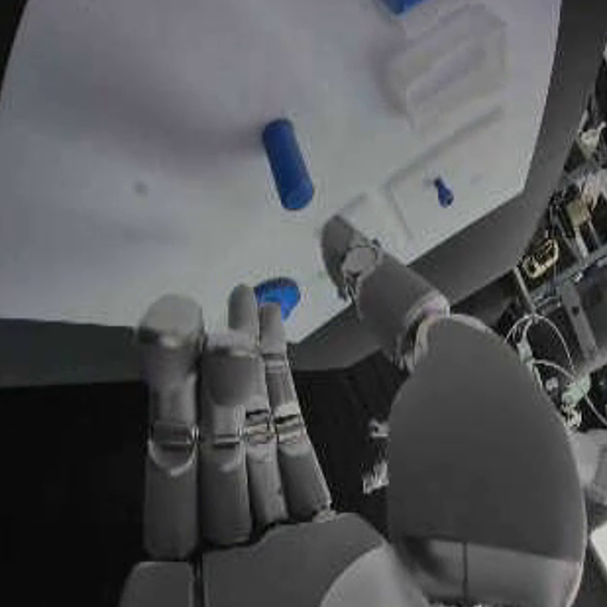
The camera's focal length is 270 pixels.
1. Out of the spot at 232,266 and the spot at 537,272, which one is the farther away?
The spot at 537,272 is the farther one.
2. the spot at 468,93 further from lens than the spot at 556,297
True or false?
False.
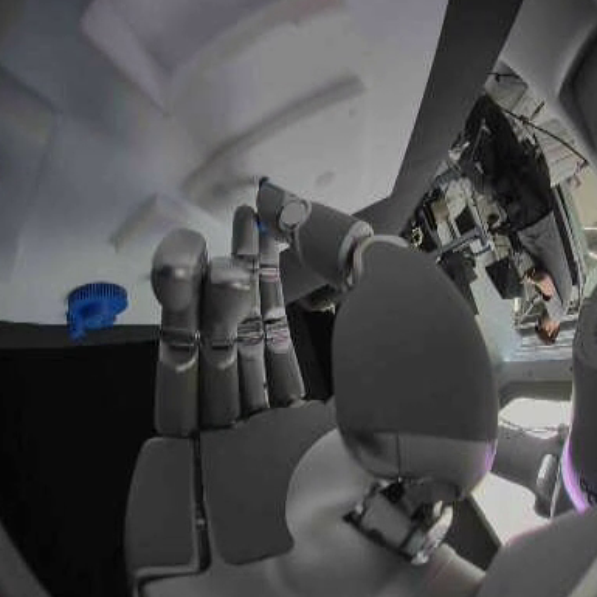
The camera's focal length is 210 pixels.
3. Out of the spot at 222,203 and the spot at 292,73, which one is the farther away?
The spot at 222,203 is the farther one.
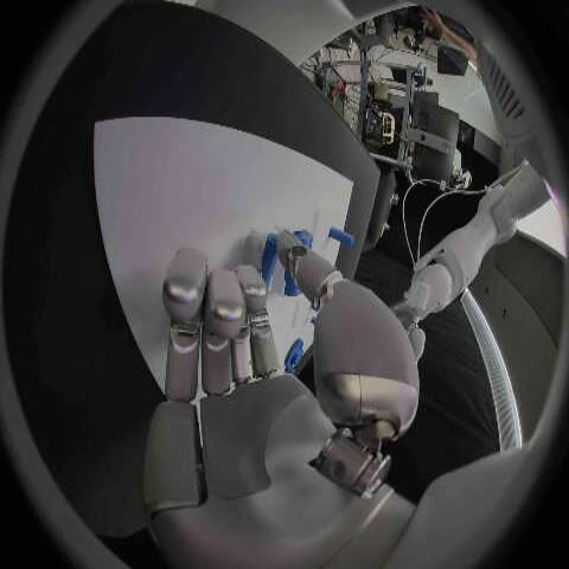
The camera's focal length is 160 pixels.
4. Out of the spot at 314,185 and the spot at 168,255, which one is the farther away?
The spot at 314,185 is the farther one.
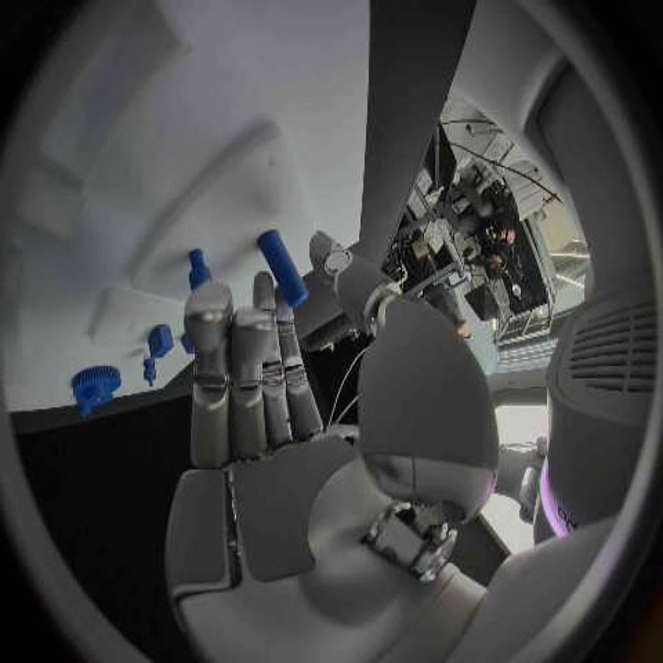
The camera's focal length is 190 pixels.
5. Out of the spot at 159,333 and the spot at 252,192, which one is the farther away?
The spot at 159,333 is the farther one.
